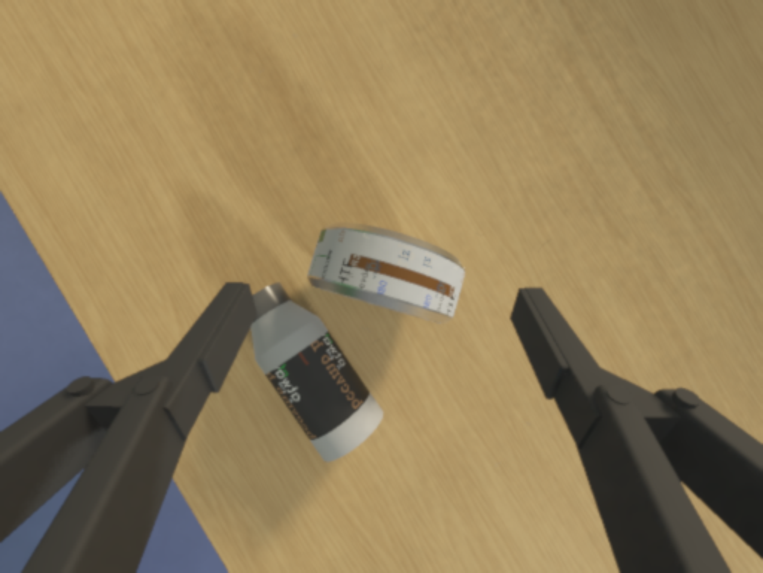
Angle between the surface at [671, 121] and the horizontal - 0°
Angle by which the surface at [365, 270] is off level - 17°
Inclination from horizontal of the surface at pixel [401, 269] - 4°
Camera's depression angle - 85°
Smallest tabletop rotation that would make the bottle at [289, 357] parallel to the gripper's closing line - 55°
